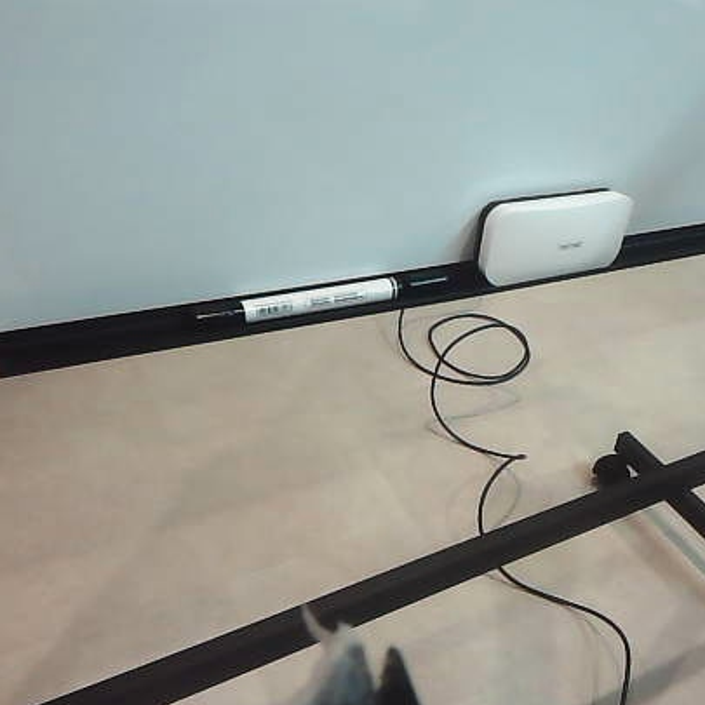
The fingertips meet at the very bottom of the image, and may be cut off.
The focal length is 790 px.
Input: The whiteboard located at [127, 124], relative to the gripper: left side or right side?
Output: Left
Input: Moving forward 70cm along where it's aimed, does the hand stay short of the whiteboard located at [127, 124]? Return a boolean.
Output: False
